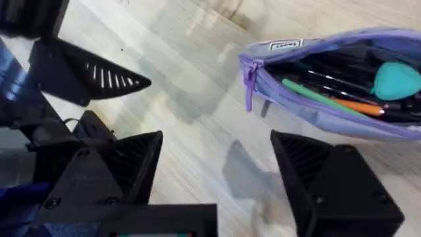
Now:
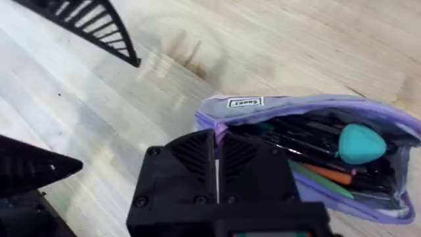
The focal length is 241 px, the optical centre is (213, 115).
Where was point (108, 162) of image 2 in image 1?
[164, 105]
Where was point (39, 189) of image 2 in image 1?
[108, 127]
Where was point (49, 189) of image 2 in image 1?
[116, 128]
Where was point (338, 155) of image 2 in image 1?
[373, 92]
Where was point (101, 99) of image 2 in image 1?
[156, 52]
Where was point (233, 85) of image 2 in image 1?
[274, 35]
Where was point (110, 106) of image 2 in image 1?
[164, 58]
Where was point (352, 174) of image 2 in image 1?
[385, 107]
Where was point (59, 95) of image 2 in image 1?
[122, 50]
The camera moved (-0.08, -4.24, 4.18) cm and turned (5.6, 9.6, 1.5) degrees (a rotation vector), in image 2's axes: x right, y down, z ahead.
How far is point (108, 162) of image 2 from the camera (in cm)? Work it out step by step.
Match in image 1: (164, 105)
Lens distortion: small
Corrected for the turn = (164, 105) rotated by (-5.6, -9.6, -1.5) degrees = (120, 131)
Disparity in y = 131 - 162 = -31 px
Pixels from centre = 131 - 115 = 16 px
Depth = (focal length * move down - pixels from centre * move ahead) / disparity = (241 * (-4.24) - 16 * 4.18) / (-31) = (-1021.84 - 66.88) / (-31) = -1088.72 / (-31) = 35.1 cm
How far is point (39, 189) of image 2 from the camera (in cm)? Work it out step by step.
Match in image 1: (108, 127)
Lens distortion: small
Corrected for the turn = (108, 127) rotated by (-5.6, -9.6, -1.5) degrees = (55, 157)
Disparity in y = 157 - 189 = -32 px
Pixels from centre = 157 - 115 = 42 px
Depth = (focal length * move down - pixels from centre * move ahead) / disparity = (241 * (-4.24) - 42 * 4.18) / (-32) = (-1021.84 - 175.56) / (-32) = -1197.4 / (-32) = 37.4 cm
